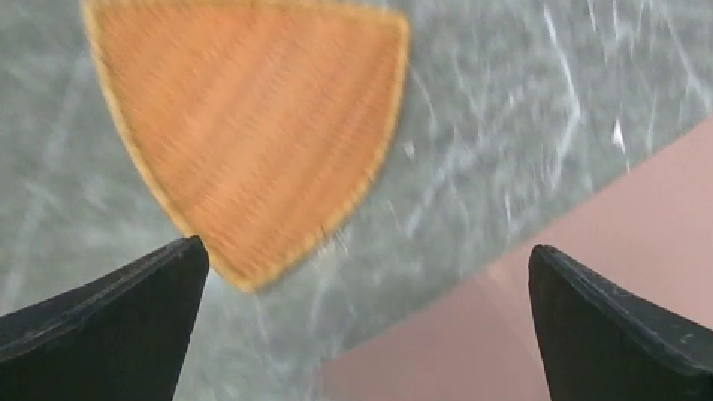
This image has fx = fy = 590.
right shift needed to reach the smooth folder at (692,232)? Yep
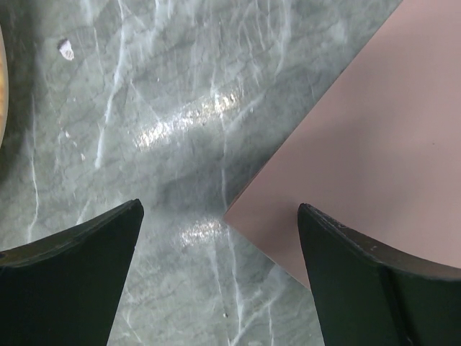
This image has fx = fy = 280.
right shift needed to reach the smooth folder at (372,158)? Yep
